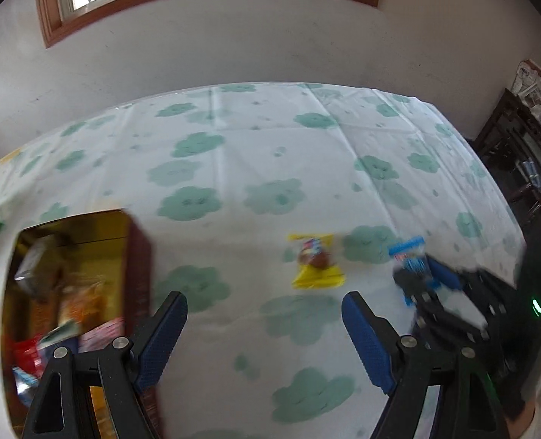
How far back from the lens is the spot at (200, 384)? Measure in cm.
14.0 centimeters
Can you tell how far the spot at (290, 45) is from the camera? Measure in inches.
32.9 inches
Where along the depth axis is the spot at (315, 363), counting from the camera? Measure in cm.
15.6 centimeters
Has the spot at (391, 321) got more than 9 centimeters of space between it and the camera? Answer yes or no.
Yes
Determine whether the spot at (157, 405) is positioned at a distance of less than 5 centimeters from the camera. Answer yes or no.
No
